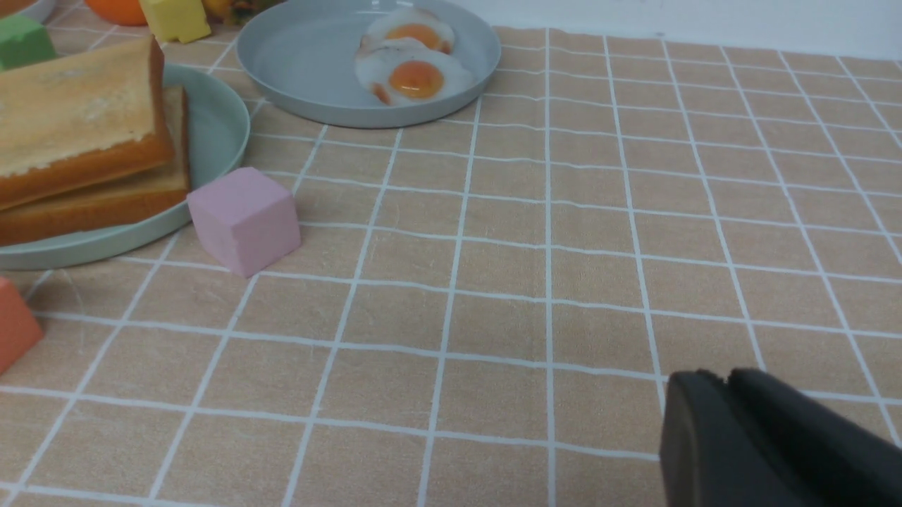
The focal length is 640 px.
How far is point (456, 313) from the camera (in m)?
0.30
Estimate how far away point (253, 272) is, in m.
0.31
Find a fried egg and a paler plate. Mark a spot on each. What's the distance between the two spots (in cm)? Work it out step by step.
Fried egg: at (411, 22), depth: about 50.7 cm
Paler plate: at (299, 41), depth: about 49.1 cm
Gap in the image plane: about 8.7 cm
Depth gap = 50.7 - 49.1 = 1.6 cm
Total distance = sqrt(gap in the image plane^2 + depth gap^2) = sqrt(8.7^2 + 1.6^2) = 8.8 cm
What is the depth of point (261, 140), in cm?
40.1
